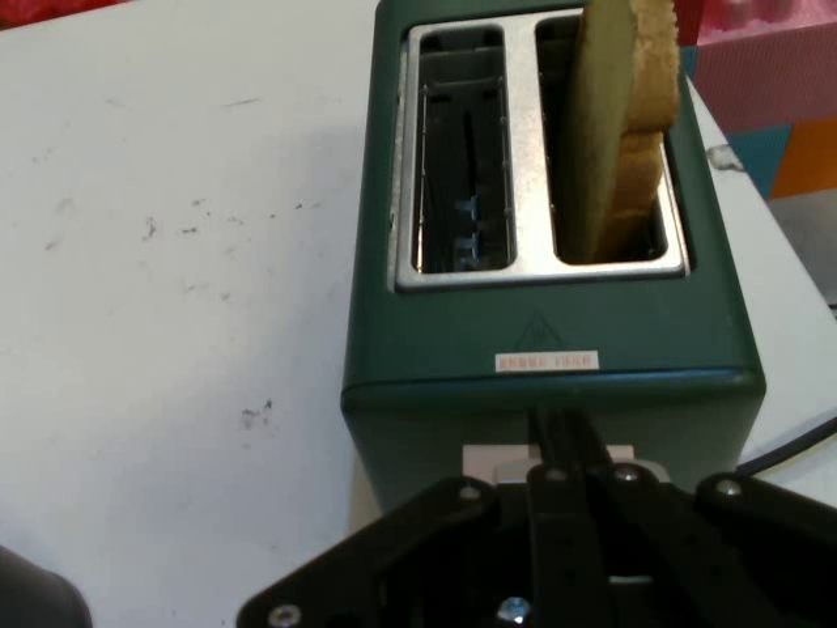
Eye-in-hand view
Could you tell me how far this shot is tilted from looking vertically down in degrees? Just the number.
36
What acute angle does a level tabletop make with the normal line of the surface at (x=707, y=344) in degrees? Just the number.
86
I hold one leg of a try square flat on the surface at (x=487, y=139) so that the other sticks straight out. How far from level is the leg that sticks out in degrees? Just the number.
2
